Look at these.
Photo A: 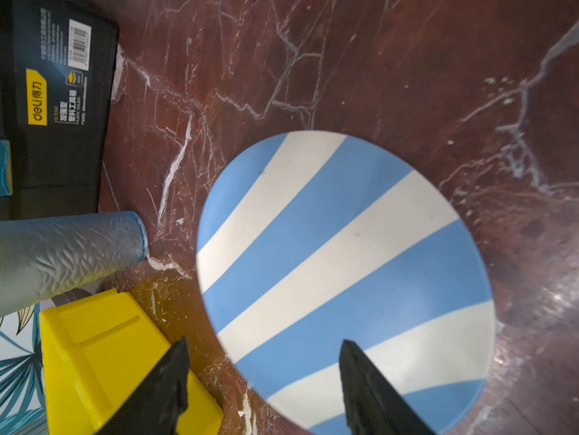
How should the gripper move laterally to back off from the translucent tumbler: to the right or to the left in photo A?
right
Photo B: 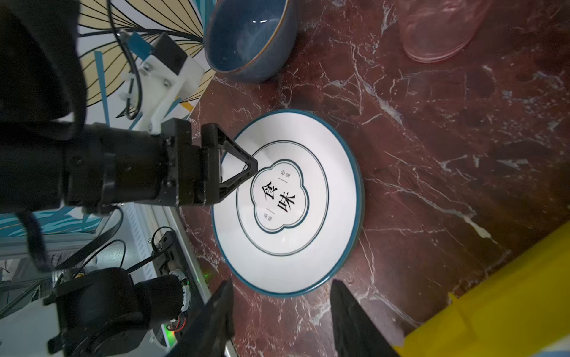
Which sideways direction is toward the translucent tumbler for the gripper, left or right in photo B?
right
